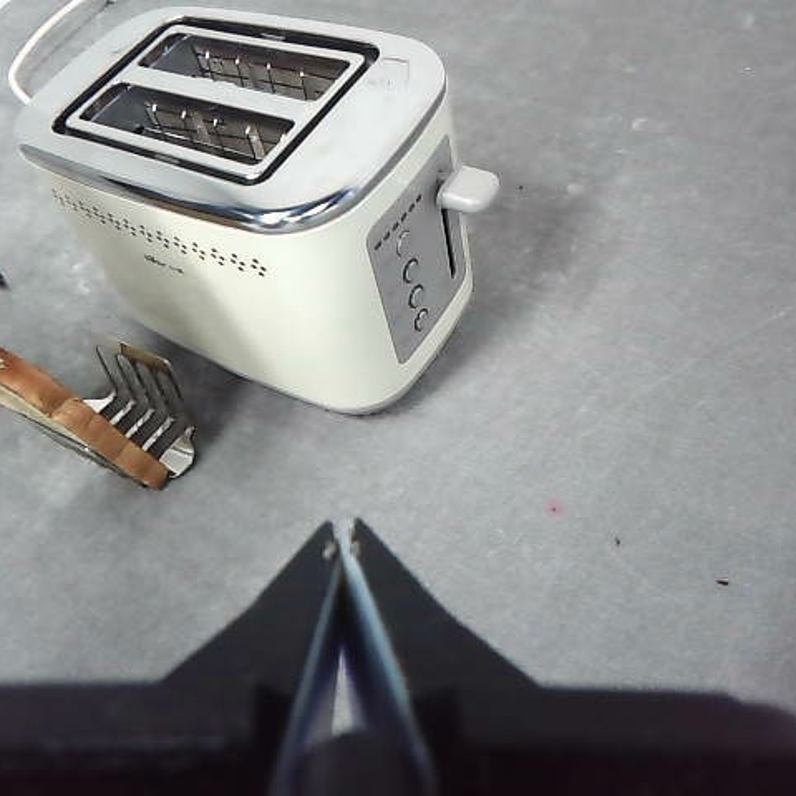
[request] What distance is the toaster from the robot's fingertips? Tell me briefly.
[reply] Roughly 268 millimeters.
